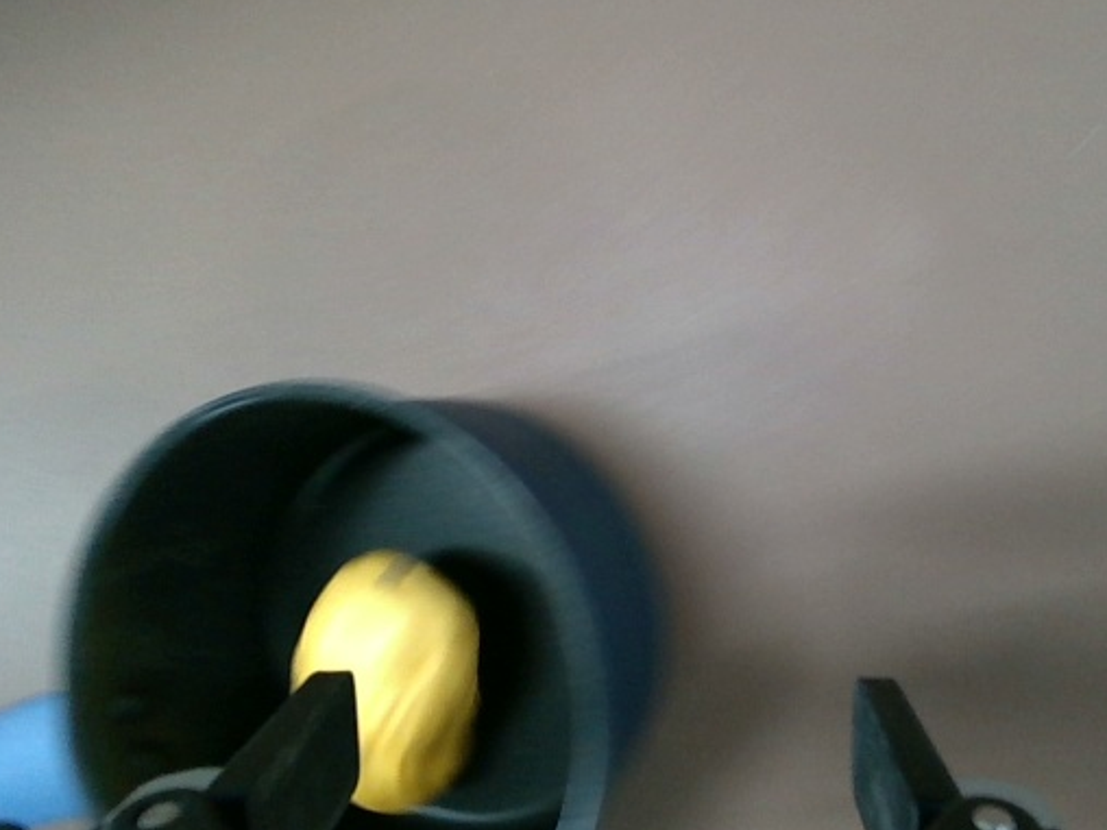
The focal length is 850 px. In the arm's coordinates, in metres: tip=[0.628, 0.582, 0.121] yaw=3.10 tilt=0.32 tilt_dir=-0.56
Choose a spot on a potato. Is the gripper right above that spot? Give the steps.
Potato: at (391, 680)
Spot straight below the gripper: (737, 576)
Offset right in the image ≈ -0.100 m
Offset up in the image ≈ -0.026 m
Image right, in the arm's axes = (cos(yaw), sin(yaw)) = (cos(3.10), sin(3.10)) = (-0.999, 0.042)
Image up, in the arm's axes = (-sin(yaw), cos(yaw)) = (-0.042, -0.999)
Move = offset right · image right + offset up · image up = -0.100 · (-0.999, 0.042) + (-0.026) · (-0.042, -0.999) = (0.101, 0.022) m
Goal = tip + move = (0.628, 0.582) + (0.101, 0.022) = (0.729, 0.604) m
Distance to move = √(0.101² + 0.022²) = 0.103 m
Lined up (within 0.02 m)? 0.103 ≥ 0.02, so no
